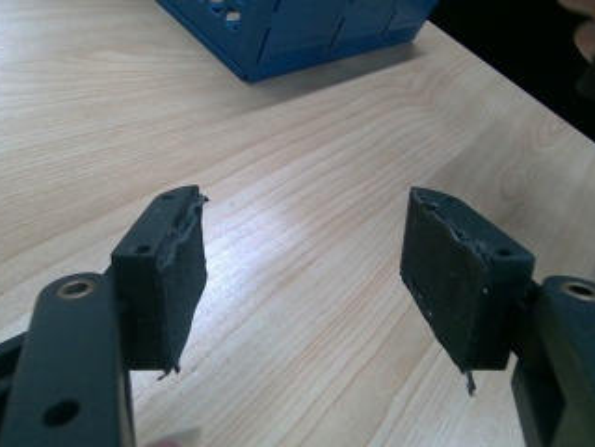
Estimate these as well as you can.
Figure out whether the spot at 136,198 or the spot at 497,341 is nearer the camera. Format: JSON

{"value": "spot at 497,341"}

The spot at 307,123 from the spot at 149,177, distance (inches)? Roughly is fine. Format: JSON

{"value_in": 5}

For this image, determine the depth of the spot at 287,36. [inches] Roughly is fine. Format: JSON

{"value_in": 10}

